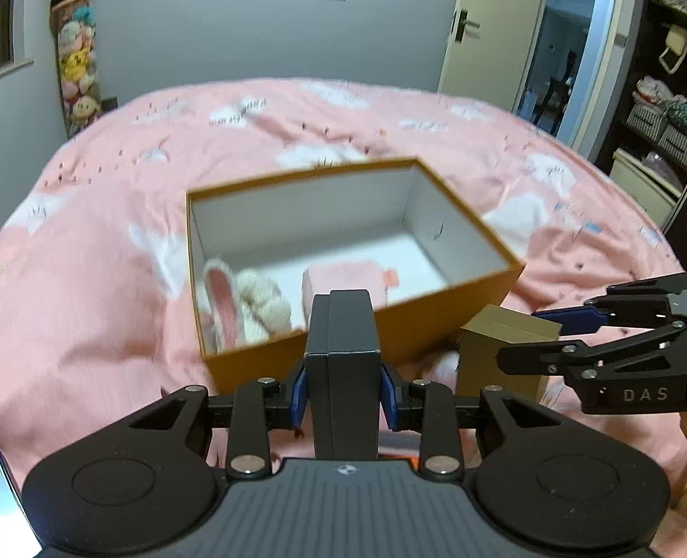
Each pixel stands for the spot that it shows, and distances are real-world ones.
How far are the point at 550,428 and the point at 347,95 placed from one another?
1.149 meters

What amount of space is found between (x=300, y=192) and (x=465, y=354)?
0.282 meters

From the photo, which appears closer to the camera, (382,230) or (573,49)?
(382,230)

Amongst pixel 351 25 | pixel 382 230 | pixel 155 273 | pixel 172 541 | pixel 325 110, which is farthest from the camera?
pixel 351 25

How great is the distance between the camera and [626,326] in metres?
0.151

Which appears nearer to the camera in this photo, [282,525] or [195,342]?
[282,525]

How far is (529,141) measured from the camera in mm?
919

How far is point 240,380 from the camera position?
0.774ft

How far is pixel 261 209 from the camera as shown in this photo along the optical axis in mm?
391

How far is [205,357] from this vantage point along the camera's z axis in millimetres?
205

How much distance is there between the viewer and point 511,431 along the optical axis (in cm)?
6.6

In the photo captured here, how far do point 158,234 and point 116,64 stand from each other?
2043 mm

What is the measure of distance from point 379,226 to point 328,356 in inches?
15.50

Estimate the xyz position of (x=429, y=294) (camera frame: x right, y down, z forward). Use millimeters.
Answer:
(69, 12, 261)

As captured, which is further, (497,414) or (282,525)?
(497,414)

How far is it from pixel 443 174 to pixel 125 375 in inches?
21.26

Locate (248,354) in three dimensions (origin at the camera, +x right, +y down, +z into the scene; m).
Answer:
(-0.066, 0.052, 0.218)

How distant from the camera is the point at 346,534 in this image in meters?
0.042

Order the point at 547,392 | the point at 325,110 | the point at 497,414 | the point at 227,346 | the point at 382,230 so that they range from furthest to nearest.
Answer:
the point at 325,110 → the point at 382,230 → the point at 547,392 → the point at 227,346 → the point at 497,414

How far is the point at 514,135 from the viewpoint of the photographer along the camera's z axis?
938 mm

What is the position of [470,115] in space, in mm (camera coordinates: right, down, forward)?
(480, -625, 1084)

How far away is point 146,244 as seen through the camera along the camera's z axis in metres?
0.355

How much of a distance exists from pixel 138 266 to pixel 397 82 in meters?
2.315
